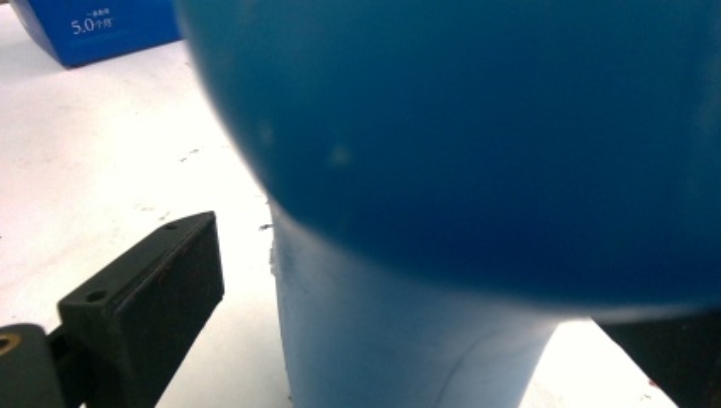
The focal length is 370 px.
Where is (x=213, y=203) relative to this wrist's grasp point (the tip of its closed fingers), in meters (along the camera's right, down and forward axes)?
(-0.095, -0.007, 0.104)

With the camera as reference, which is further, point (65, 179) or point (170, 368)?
point (65, 179)

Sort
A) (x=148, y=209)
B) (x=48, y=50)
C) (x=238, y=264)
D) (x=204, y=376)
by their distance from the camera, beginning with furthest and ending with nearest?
1. (x=48, y=50)
2. (x=148, y=209)
3. (x=238, y=264)
4. (x=204, y=376)

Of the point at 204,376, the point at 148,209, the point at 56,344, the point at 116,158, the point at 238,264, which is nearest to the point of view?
the point at 56,344

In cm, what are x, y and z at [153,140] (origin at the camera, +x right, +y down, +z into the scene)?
(-14.5, -4.4, 25.8)

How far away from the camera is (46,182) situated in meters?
0.223

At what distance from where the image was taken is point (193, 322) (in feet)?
0.274

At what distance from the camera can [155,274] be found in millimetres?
70

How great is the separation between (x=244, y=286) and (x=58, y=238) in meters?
0.107

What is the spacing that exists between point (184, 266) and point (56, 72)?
1.185 ft

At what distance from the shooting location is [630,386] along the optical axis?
151 millimetres

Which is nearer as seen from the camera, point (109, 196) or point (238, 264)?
point (238, 264)

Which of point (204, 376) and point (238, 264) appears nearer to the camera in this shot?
point (204, 376)

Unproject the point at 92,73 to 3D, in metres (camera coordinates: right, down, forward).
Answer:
(-0.237, -0.115, 0.325)

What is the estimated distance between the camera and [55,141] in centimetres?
25.3

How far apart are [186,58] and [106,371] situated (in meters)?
0.358

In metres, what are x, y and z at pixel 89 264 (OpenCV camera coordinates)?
(-0.135, 0.030, 0.182)

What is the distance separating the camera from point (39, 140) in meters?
0.253

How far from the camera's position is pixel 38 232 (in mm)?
196

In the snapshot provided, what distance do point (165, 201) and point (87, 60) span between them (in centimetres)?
21.8

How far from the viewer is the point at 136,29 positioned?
1.143ft

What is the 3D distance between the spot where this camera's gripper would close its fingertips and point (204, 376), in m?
0.101

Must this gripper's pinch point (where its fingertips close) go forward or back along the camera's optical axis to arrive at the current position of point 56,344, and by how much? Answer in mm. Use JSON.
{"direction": "back", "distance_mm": 51}

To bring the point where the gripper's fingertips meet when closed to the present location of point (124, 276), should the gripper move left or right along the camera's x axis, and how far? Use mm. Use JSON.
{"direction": "left", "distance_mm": 52}

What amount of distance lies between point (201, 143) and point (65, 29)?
0.181 meters

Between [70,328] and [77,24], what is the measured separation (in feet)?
1.188

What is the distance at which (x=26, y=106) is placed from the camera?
283mm
